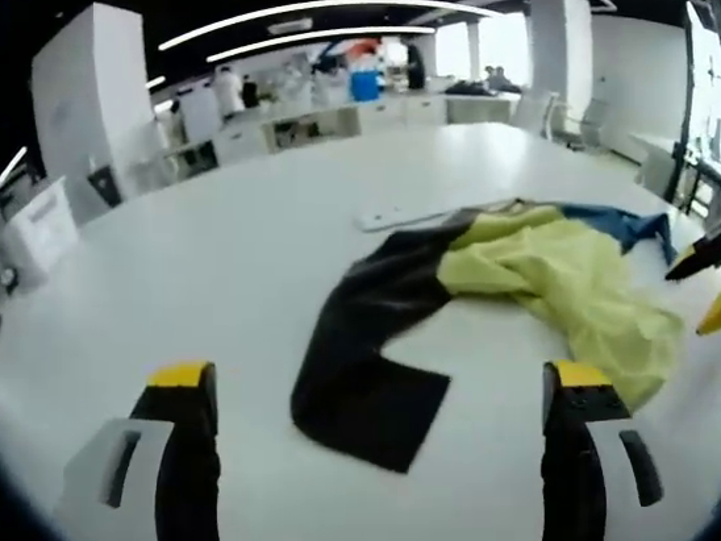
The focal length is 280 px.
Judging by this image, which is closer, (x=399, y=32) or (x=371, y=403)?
(x=371, y=403)

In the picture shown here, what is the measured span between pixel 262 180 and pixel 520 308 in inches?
23.71

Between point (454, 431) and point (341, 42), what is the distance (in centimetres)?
655.9

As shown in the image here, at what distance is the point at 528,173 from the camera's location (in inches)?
19.82

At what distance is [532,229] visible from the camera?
33.0cm

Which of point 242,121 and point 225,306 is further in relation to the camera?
point 242,121

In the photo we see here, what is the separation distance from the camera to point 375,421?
181 millimetres

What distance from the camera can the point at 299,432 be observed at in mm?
181

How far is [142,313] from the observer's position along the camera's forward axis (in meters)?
0.30

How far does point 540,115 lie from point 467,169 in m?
2.25

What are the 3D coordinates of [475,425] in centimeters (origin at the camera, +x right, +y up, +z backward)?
(8.0, -11.4, -16.6)

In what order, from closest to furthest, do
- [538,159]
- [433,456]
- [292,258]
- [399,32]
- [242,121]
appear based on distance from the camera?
[433,456] → [292,258] → [538,159] → [242,121] → [399,32]

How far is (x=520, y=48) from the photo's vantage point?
3.10 meters

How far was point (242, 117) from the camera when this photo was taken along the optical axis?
2158 mm

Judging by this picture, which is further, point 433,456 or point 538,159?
point 538,159

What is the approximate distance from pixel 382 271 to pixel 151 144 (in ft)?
7.85

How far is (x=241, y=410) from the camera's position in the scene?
0.20 meters

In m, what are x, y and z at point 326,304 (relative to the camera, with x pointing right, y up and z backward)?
(-0.032, -0.032, -0.262)

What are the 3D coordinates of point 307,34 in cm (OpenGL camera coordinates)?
(-126.5, 502.5, -436.4)

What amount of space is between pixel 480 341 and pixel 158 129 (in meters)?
2.46

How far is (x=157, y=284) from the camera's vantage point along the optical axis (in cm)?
34.3

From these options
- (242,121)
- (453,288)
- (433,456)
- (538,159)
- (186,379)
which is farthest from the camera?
(242,121)

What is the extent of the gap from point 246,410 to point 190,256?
11.89 inches
